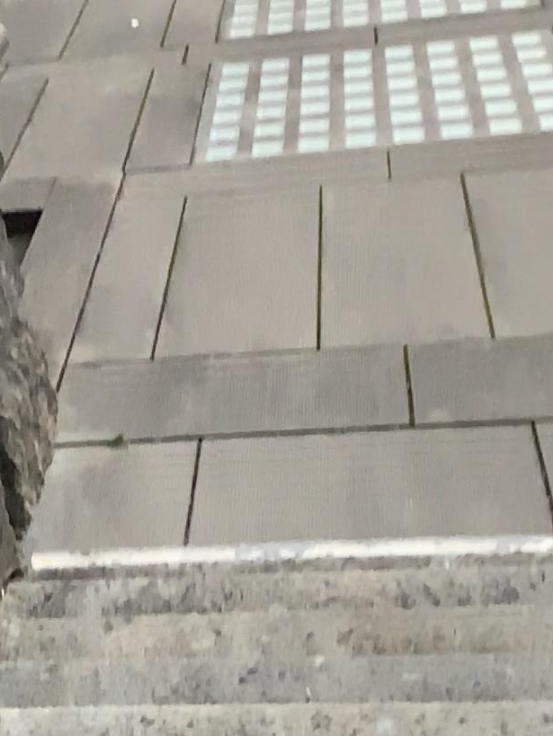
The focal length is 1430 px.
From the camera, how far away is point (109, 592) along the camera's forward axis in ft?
15.1

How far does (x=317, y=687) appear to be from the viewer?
369cm

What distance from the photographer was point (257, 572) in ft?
15.7

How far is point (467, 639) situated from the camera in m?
3.99
